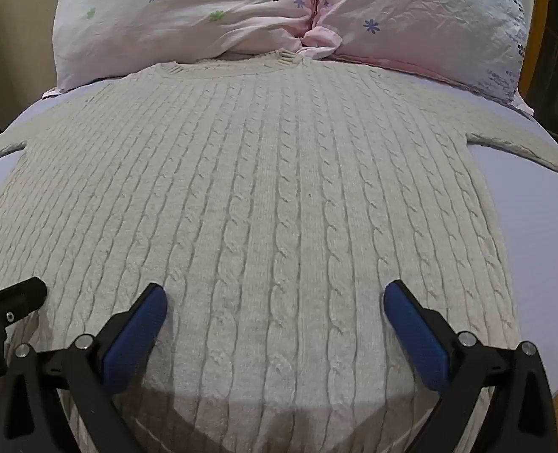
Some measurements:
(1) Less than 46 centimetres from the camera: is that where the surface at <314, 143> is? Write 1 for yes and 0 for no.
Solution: 1
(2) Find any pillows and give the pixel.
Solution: <278, 1>
